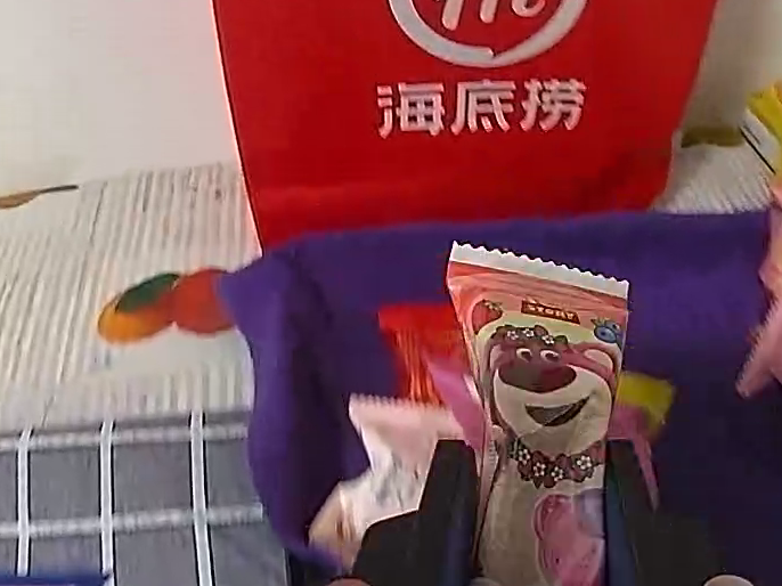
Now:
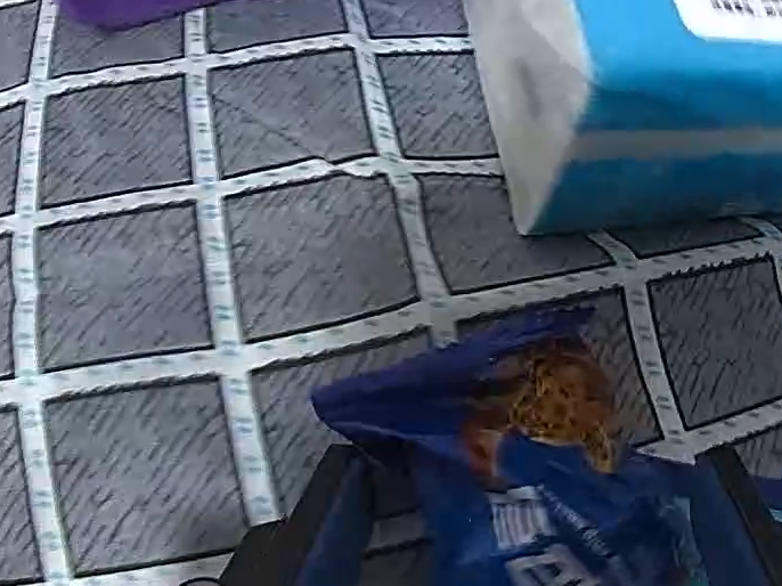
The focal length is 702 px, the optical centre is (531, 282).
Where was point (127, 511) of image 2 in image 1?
out of view
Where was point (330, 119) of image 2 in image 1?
out of view
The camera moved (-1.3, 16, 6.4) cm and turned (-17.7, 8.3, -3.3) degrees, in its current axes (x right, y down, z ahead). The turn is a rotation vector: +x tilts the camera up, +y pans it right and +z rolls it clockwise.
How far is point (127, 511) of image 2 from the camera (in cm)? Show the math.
In image 1: out of view, so can't triangulate
Depth ≈ 10.5 cm
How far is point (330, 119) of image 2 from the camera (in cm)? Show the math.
In image 1: out of view, so can't triangulate
Depth ≈ 15.3 cm
